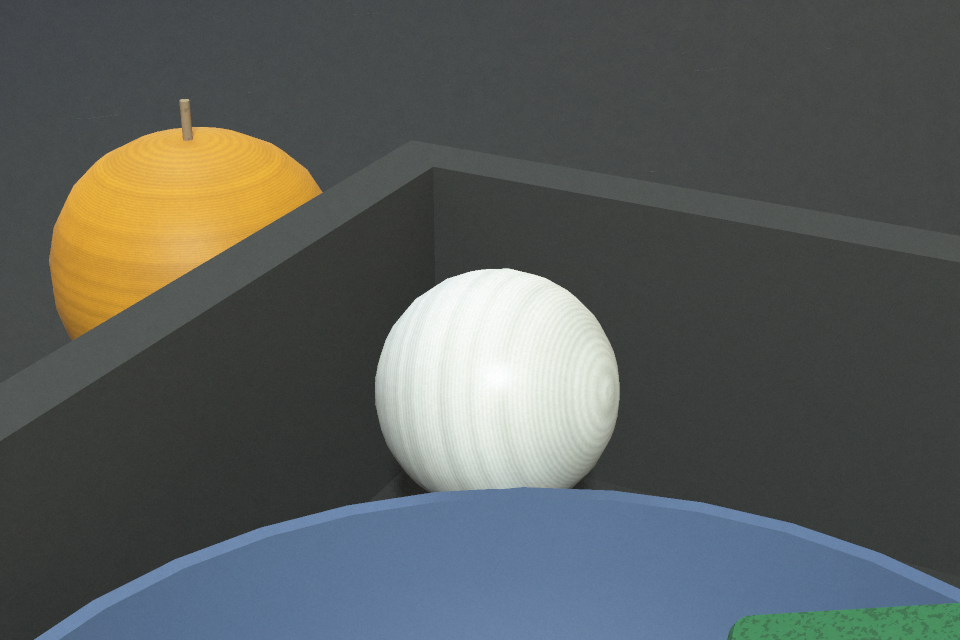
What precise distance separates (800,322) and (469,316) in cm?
9.9

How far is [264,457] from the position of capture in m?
0.309

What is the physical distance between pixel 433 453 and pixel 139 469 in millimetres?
58

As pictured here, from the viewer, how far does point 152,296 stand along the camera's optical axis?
28.6 cm

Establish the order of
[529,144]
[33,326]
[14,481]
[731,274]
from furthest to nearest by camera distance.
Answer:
[529,144]
[33,326]
[731,274]
[14,481]

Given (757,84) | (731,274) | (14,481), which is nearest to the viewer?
(14,481)

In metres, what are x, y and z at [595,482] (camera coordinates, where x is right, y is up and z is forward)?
(0.027, -0.039, 0.361)

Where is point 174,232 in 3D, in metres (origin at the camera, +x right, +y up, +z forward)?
(-0.073, 0.021, 0.361)

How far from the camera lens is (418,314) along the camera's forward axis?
0.841ft

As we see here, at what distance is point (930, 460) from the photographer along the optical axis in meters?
0.319

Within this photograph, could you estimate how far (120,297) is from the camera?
0.363m

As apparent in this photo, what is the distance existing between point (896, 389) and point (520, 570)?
10.6 cm

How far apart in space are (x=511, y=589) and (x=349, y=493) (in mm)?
99

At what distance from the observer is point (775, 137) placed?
592 mm

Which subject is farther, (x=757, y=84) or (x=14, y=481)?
(x=757, y=84)

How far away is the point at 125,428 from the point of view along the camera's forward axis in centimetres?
26.6

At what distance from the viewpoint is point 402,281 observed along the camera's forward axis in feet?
1.138

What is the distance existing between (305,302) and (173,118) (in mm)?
327

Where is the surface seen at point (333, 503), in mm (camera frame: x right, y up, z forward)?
(-33, -41, 339)

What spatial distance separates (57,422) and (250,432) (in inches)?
2.29

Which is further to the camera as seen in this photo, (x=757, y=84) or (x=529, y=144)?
(x=757, y=84)

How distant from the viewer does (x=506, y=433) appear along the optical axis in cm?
24.6
